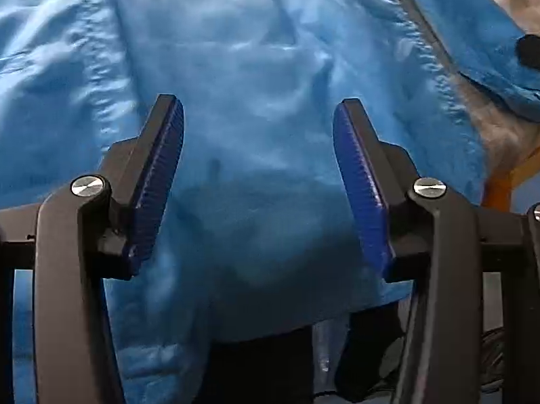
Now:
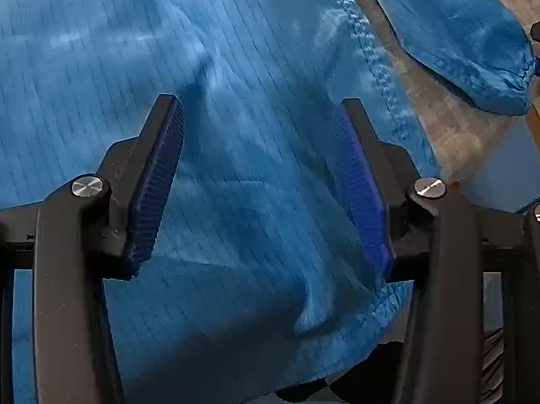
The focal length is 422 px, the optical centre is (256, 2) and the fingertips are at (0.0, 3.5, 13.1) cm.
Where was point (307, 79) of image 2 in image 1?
[391, 81]
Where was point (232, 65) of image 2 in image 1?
[348, 65]
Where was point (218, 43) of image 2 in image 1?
[339, 52]
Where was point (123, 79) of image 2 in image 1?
[278, 72]
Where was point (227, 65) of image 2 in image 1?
[346, 65]
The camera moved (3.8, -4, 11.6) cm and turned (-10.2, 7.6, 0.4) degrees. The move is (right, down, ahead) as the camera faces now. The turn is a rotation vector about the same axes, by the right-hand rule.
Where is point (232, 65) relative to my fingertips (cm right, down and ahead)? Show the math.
In image 1: (348, 65)
Lens distortion: small
With the camera's turn undone = (348, 65) rotated by (10.2, -7.6, -0.4) degrees = (290, -12)
Parallax in y = -12 - 65 = -77 px
Pixels from centre = -12 - 2 = -14 px
Depth = (focal length * move down - pixels from centre * move ahead) / parallax = (422 * (-4) - (-14) * 11.6) / (-77) = (-1688 - (-162.4)) / (-77) = -1525.6 / (-77) = 19.8 cm
Right of the camera = (x - centre x) * depth / focal length = (232 - 256) * 19.8 / 422 = -1.1 cm
Down from the camera = (y - centre y) * depth / focal length = (65 - 2) * 19.8 / 422 = 3.0 cm
Offset = (right, down, depth) - fingertips = (-1.1, 3.0, 19.8) - (0.0, 3.5, 13.1) = (-1.1, -0.5, 6.7) cm
Between the fingers? no
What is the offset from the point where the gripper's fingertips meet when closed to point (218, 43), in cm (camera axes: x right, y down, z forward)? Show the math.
In image 1: (339, 52)
Lens distortion: small
With the camera's turn undone = (339, 52) rotated by (10.2, -7.6, -0.4) degrees = (282, -24)
Parallax in y = -24 - 43 = -67 px
Pixels from centre = -24 - 2 = -26 px
Depth = (focal length * move down - pixels from centre * move ahead) / parallax = (422 * (-4) - (-26) * 11.6) / (-67) = (-1688 - (-301.6)) / (-67) = -1386.4 / (-67) = 20.7 cm
Right of the camera = (x - centre x) * depth / focal length = (218 - 256) * 20.7 / 422 = -1.9 cm
Down from the camera = (y - centre y) * depth / focal length = (43 - 2) * 20.7 / 422 = 2.0 cm
Offset = (right, down, depth) - fingertips = (-1.9, 2.0, 20.7) - (0.0, 3.5, 13.1) = (-1.9, -1.5, 7.6) cm
Between the fingers? no
